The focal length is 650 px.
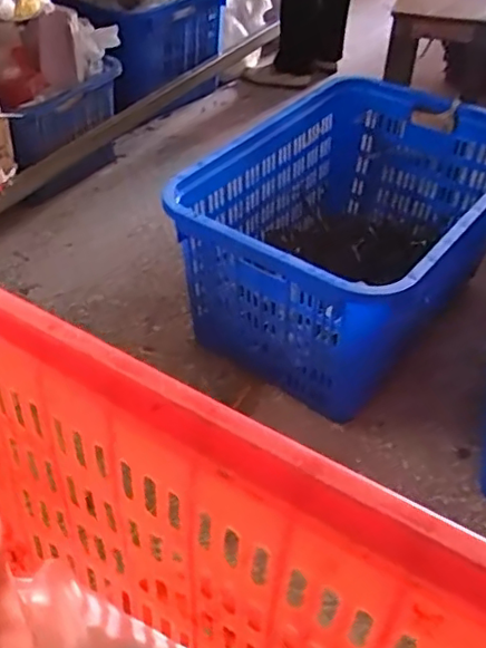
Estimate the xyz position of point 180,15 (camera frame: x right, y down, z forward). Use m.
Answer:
(-0.195, -0.949, 2.006)

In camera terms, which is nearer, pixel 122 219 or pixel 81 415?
pixel 81 415

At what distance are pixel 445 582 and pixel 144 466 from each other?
163 millimetres

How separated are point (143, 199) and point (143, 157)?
334 mm

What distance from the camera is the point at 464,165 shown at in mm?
1491

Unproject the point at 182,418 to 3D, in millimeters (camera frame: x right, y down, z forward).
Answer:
(-31, 48, 328)

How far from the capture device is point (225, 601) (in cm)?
38.7

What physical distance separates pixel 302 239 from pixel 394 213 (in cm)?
23.4

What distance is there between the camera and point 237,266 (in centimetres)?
113.2

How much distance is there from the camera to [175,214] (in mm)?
1128

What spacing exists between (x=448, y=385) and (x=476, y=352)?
8.6 centimetres

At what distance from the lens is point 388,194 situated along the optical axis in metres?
1.631

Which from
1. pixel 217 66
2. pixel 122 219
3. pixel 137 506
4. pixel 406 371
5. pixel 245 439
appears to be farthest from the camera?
pixel 217 66

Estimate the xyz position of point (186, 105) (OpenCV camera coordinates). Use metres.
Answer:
(-0.203, -0.783, 2.340)

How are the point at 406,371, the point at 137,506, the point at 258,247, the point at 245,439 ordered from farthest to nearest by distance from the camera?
the point at 406,371, the point at 258,247, the point at 137,506, the point at 245,439

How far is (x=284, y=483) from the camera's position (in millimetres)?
311

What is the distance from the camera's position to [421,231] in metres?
1.587

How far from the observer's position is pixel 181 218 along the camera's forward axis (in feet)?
3.741

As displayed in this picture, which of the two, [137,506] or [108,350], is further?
[137,506]

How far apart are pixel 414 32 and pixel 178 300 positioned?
0.779m

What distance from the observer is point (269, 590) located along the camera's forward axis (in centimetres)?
35.1

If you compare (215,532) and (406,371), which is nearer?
(215,532)

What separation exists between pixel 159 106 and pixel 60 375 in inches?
75.11
